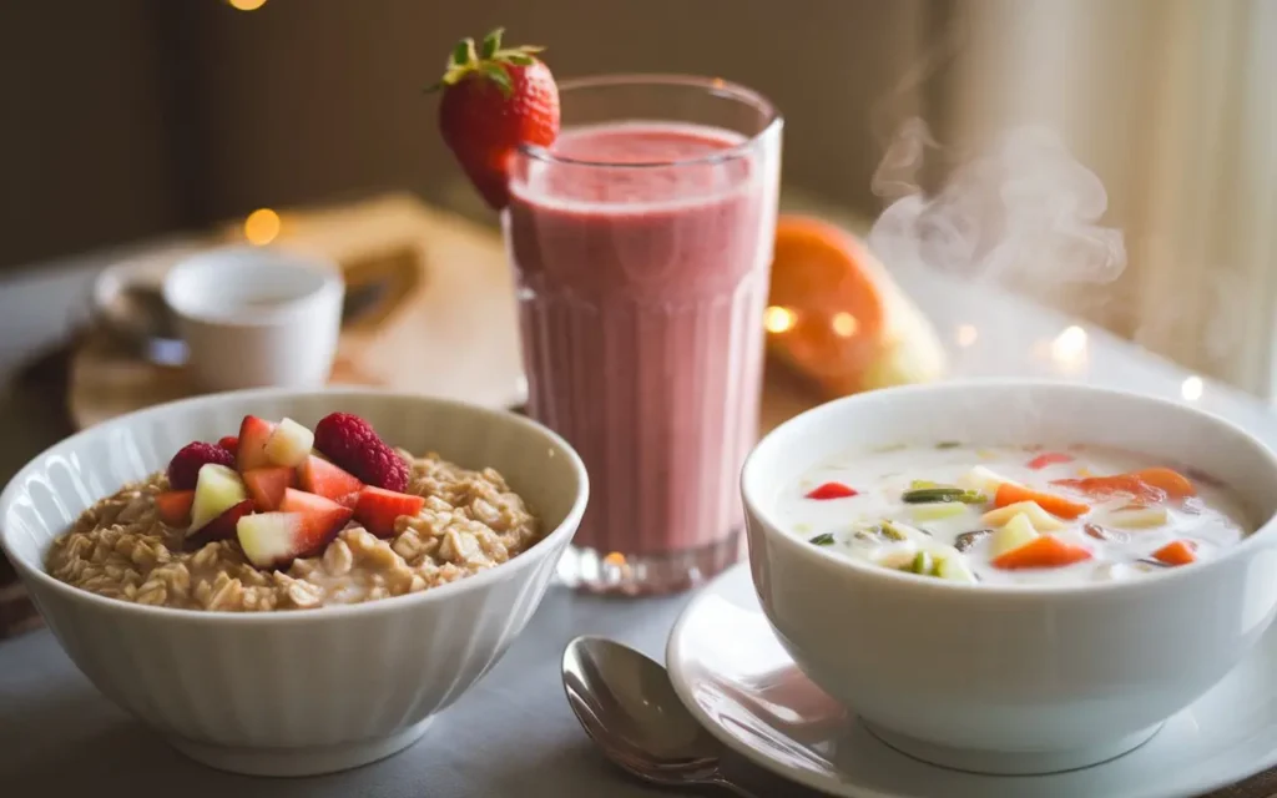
- width across the sliced strawberry near (291,529): 1.6 cm
- real length of the glass of smoothie near (647,313): 15.2 cm
- the sliced strawberry near (291,529) len: 2.8 cm
- width across the white cup near (257,317): 6.2 cm
- length of the whole strawberry near (495,110): 4.9 cm
